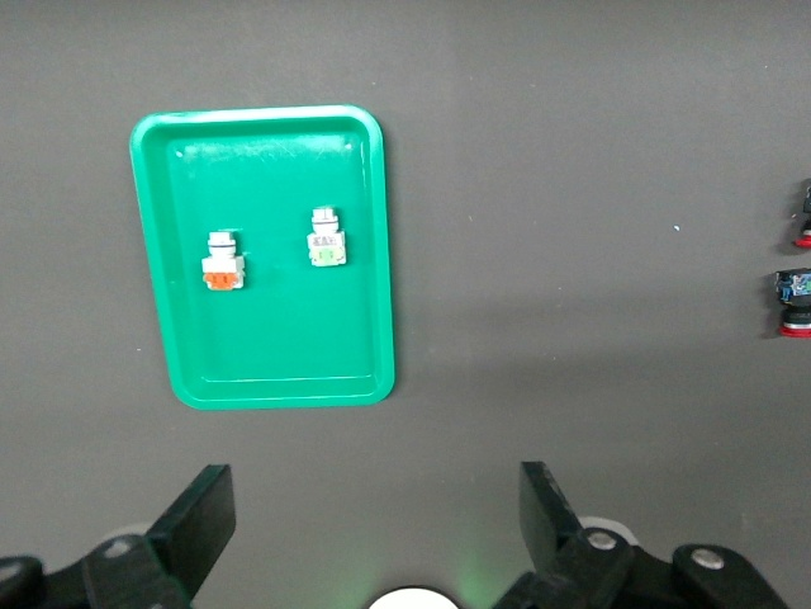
The wider of the green tray near (x=302, y=336) and the orange-capped white switch near (x=223, y=267) in real life is the green tray.
Going from the green tray near (x=302, y=336) to the orange-capped white switch near (x=223, y=267) in camera left/right, up/down and forward/back terms: 7.7 cm to the left, 7.9 cm up and 4.6 cm back.
